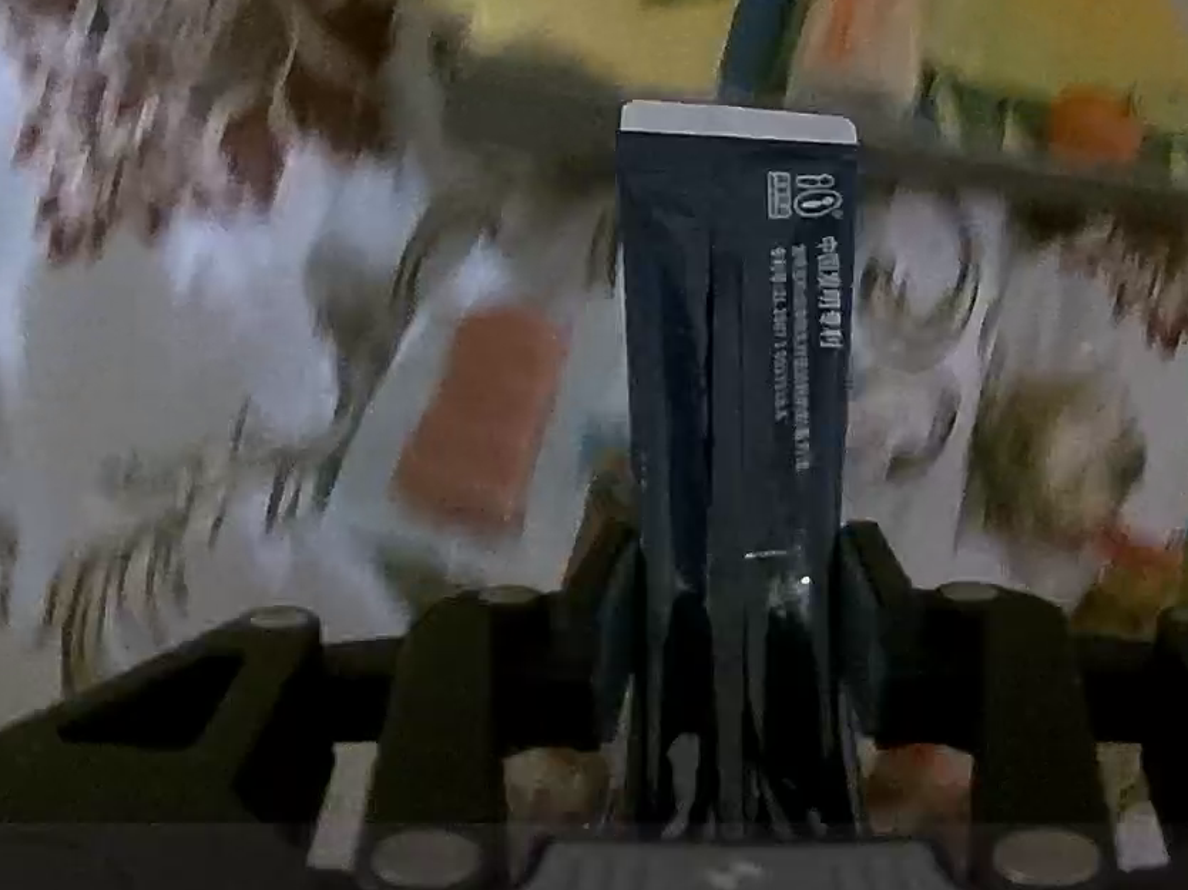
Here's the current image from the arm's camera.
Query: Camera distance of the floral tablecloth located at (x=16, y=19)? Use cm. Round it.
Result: It's 22 cm away.
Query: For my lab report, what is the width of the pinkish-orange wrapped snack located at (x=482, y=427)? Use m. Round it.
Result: Approximately 0.03 m.
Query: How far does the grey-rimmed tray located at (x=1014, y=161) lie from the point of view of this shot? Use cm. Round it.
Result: That's 33 cm.
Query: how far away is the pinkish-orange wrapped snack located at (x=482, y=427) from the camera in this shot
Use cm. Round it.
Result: I'd say 27 cm.
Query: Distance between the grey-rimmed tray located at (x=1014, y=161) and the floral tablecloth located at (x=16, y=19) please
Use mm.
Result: About 296 mm.
